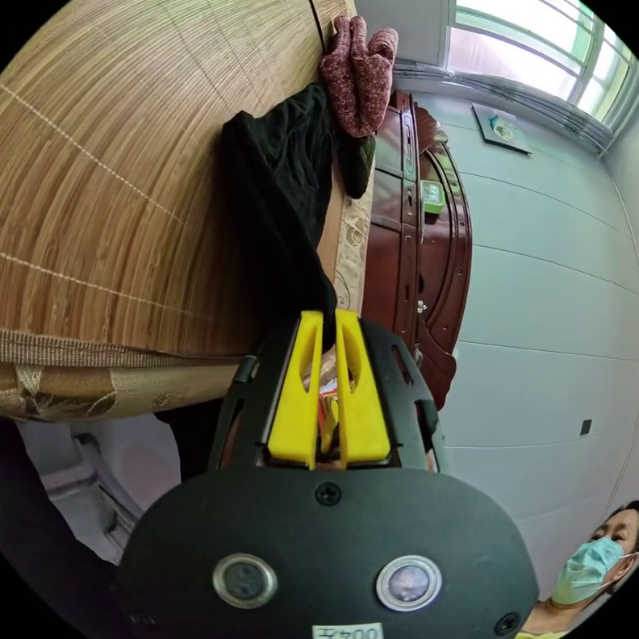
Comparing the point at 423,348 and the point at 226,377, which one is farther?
the point at 423,348

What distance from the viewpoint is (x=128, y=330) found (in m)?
0.14

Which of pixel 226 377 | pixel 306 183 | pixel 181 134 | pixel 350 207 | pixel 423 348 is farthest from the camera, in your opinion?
pixel 423 348

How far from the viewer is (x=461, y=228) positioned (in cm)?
120.6

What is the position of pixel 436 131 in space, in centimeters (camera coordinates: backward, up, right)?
(-134.0, 155.2, 95.0)

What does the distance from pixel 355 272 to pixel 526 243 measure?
1.34 metres

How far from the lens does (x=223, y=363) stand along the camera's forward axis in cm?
26.5

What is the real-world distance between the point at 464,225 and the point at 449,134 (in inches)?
40.92

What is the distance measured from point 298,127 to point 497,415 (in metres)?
1.63

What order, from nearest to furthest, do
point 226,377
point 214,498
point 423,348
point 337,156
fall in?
point 214,498, point 226,377, point 337,156, point 423,348

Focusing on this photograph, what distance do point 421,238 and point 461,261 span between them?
0.33 metres

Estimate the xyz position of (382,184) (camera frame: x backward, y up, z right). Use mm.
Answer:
(-1114, 753, 345)

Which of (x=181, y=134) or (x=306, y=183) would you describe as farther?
(x=306, y=183)

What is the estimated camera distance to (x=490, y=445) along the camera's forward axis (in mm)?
1041

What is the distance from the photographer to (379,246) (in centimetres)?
107.0

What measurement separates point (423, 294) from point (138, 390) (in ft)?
4.26

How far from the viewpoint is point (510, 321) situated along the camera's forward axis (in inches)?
44.14

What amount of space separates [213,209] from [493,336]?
150.7cm

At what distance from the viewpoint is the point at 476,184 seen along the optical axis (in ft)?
4.19

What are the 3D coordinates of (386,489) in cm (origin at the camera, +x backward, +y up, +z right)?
(-4.7, -4.3, 1.6)

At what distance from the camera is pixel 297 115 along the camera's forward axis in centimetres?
28.6

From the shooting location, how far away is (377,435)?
66 mm

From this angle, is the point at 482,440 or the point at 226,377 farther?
the point at 482,440
